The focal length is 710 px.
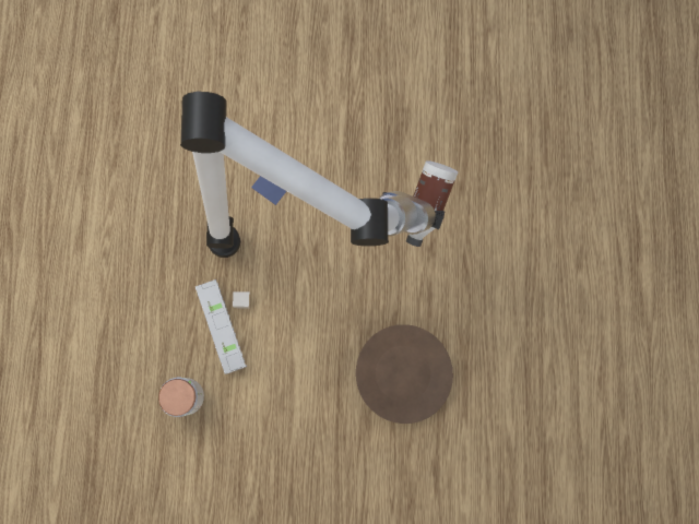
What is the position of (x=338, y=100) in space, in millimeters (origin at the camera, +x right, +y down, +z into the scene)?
(-28, -388, 1707)

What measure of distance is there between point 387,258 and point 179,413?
0.579 m

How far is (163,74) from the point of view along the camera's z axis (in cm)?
168.3

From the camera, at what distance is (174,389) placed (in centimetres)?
142.9

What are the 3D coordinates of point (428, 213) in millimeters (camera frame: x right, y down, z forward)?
(131, -80, 1178)

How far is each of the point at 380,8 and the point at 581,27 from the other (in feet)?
1.662

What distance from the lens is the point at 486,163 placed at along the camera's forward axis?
5.609 feet

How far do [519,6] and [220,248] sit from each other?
97.0cm

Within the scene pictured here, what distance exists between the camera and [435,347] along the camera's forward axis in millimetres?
1603

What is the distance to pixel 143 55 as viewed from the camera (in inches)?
66.44

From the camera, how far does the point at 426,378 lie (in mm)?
1602

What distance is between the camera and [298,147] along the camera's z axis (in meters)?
1.678

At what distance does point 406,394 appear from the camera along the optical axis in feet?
5.223

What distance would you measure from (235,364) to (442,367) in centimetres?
46.3

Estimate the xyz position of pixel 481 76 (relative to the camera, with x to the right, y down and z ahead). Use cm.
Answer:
(32.2, -45.4, 174.8)

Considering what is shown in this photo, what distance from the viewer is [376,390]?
1.585 metres

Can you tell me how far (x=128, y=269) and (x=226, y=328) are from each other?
0.880 ft

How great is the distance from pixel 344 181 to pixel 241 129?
0.772 m
